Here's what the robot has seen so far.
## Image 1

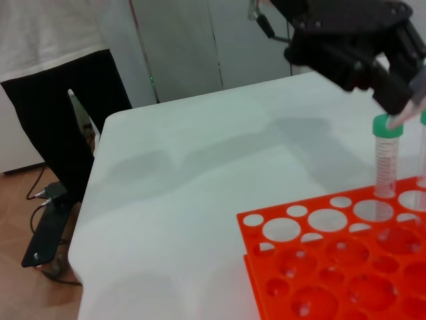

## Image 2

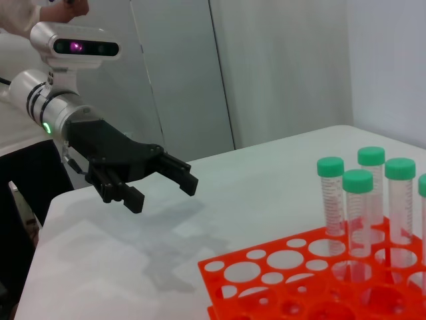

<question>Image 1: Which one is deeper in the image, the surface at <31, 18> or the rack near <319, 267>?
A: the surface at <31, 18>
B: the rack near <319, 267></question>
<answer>A: the surface at <31, 18></answer>
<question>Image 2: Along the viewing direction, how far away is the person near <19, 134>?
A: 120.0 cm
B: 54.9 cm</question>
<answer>A: 120.0 cm</answer>
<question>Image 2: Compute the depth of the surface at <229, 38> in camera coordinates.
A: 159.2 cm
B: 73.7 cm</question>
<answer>A: 159.2 cm</answer>
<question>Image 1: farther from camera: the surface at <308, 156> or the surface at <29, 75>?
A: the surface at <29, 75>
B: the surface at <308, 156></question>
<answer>A: the surface at <29, 75></answer>
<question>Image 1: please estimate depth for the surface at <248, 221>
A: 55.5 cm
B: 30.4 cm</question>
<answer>B: 30.4 cm</answer>
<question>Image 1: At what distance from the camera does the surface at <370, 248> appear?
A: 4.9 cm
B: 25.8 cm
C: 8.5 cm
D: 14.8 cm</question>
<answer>B: 25.8 cm</answer>
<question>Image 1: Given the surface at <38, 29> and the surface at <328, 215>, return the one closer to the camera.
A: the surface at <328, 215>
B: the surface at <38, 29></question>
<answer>A: the surface at <328, 215></answer>
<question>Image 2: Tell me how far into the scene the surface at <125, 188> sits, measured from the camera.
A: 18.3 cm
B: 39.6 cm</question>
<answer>B: 39.6 cm</answer>
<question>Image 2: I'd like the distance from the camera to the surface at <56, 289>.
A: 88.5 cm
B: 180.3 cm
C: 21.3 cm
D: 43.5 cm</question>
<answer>D: 43.5 cm</answer>
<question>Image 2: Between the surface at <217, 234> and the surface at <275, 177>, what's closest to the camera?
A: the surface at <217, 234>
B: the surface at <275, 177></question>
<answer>A: the surface at <217, 234></answer>
